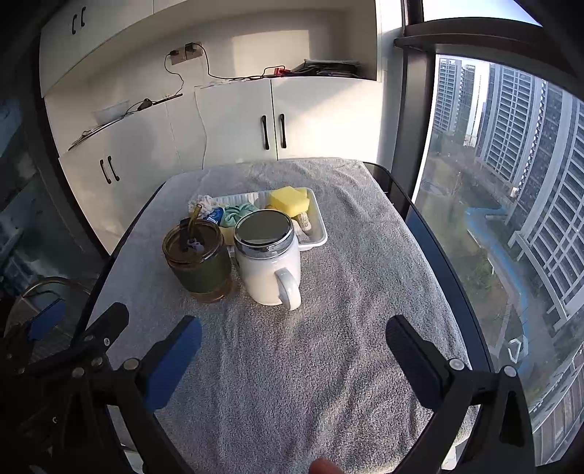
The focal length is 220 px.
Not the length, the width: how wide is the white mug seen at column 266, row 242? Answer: About 7.9 cm
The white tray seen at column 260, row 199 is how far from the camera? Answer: About 50.6 cm
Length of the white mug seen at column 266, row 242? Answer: About 13.5 cm
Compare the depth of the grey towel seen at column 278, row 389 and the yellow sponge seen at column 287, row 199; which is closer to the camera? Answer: The grey towel
